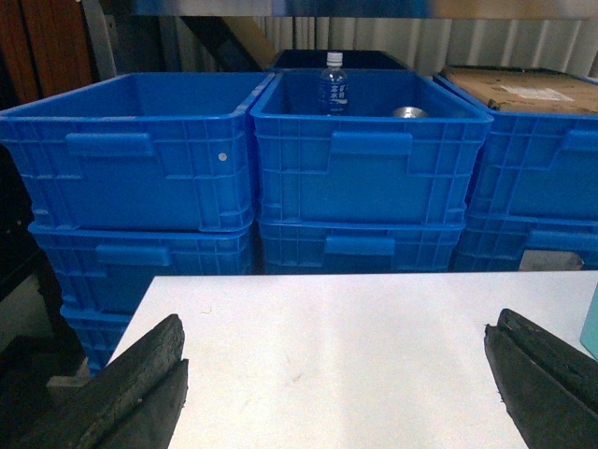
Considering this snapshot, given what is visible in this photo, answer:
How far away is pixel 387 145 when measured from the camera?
483 millimetres

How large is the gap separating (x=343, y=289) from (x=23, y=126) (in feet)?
1.458

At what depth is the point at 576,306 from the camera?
1.600 feet

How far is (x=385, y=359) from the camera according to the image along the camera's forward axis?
1.349 feet

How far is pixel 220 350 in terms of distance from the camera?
42.1cm

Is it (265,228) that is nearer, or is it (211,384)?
(211,384)

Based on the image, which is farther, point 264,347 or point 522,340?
point 264,347

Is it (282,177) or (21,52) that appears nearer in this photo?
(282,177)

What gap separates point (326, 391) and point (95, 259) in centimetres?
38.9

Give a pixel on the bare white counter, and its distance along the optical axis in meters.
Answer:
(355, 327), 0.453 meters

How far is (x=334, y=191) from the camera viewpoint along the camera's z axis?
536 millimetres

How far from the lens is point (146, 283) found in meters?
0.569

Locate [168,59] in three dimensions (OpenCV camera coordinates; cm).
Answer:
(-39.6, -49.9, 107.7)

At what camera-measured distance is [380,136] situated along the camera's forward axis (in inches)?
18.81

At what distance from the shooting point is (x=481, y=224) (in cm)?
59.6

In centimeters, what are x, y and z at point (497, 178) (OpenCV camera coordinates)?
(28.3, -8.2, 56.0)

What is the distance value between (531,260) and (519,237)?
0.055 meters

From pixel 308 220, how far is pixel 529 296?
31.8 centimetres
